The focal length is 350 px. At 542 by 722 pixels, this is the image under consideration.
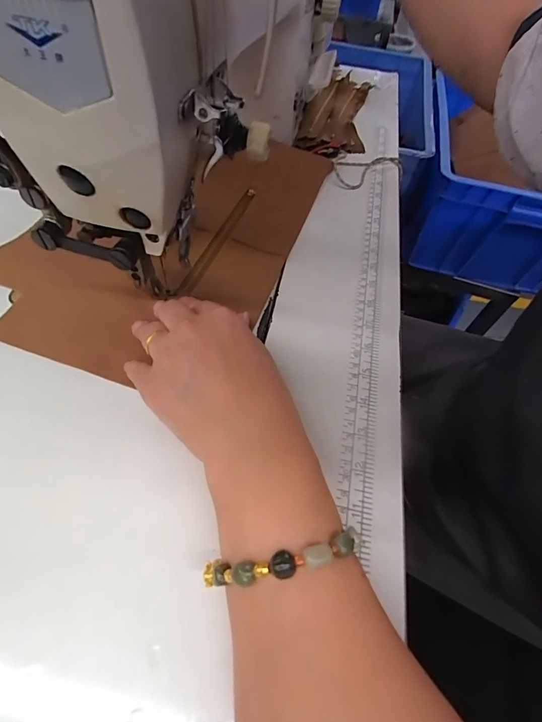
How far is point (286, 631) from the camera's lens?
0.455ft

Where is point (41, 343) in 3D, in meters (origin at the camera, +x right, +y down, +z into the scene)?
(-0.173, -0.013, 0.267)

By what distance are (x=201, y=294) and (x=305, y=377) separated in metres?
0.115

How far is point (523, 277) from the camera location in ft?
2.273

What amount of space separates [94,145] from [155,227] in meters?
0.053

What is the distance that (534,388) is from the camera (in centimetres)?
25.8

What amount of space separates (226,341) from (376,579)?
161 millimetres

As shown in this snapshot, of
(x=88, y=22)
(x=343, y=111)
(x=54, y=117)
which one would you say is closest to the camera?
(x=88, y=22)

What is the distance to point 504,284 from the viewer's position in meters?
0.719

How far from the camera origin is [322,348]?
288 mm

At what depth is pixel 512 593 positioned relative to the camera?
0.301 meters

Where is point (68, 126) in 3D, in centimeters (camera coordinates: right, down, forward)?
(-8.7, -10.1, 15.2)

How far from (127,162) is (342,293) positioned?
21.0cm

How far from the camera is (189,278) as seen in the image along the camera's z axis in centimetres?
30.9

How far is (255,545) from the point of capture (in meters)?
0.158

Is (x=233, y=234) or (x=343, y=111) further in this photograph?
(x=343, y=111)

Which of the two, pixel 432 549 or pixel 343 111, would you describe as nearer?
pixel 432 549

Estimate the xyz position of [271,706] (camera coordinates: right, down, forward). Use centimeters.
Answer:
(0.0, 12.9, 13.2)

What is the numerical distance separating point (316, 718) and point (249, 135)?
274 millimetres

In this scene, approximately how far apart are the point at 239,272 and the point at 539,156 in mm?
298

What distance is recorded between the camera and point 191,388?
195 millimetres

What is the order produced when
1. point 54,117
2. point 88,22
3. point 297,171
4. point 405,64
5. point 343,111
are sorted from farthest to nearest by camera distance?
point 405,64, point 343,111, point 297,171, point 54,117, point 88,22

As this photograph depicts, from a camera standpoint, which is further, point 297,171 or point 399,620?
point 297,171
